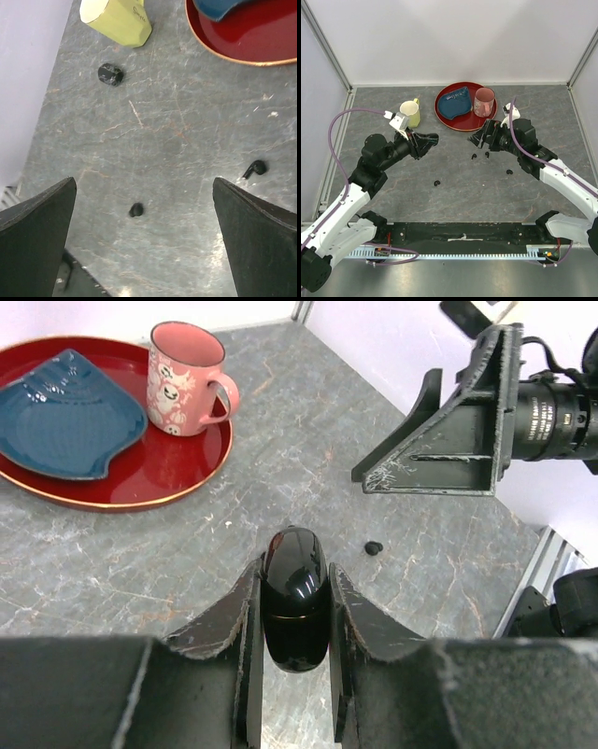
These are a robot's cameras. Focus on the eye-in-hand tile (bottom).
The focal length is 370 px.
Tell me the distance between the camera and the charging case at (296, 614). [meters]

0.118 m

Tell me the distance between the camera and pixel (57, 564). [meters]

0.360 m

Tell me the distance between the camera and pixel (478, 626). [meters]

0.521 m

Tell me the distance between the camera and pixel (90, 480). [meters]

0.385 m

Tell me the distance between the camera and pixel (237, 372). [meters]

0.645 m

Tell me the distance between the camera and pixel (354, 568). [meters]

0.496 m

Range to pixel (311, 694), in meters?

0.382 m

